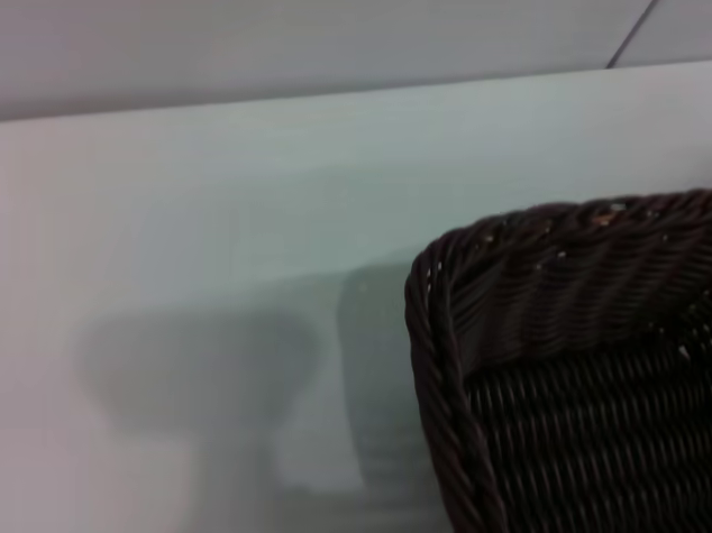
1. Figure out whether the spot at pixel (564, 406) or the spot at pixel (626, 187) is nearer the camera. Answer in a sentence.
Of the spot at pixel (626, 187) and the spot at pixel (564, 406), the one in front from the camera's view is the spot at pixel (564, 406).
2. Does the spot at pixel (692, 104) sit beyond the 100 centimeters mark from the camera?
No.
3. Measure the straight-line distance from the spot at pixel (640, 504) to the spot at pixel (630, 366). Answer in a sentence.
Going straight from the spot at pixel (640, 504) to the spot at pixel (630, 366) covers 7.6 centimeters.
